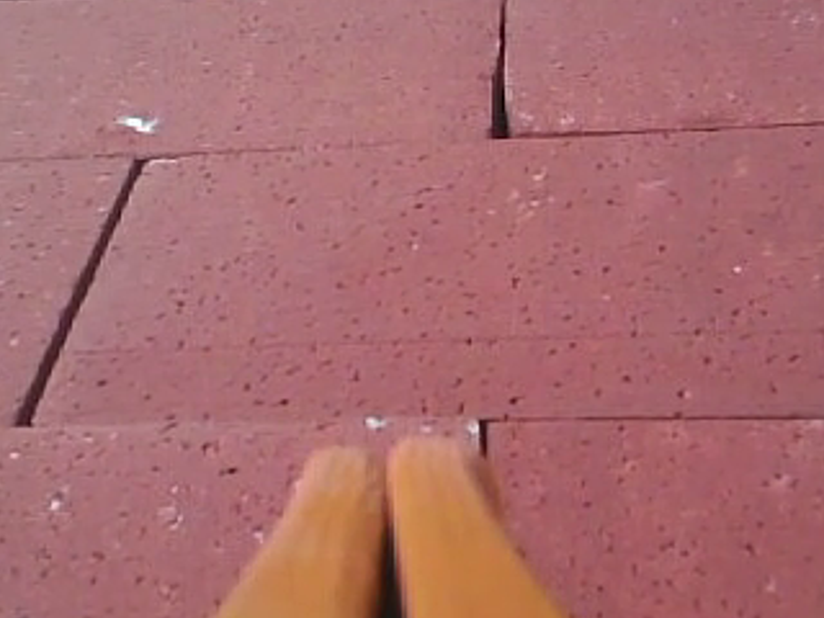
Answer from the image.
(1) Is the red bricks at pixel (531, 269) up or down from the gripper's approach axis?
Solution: down
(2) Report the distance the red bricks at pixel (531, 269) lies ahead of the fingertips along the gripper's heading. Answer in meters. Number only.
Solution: 0.206
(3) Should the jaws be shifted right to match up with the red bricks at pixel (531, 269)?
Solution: Yes.
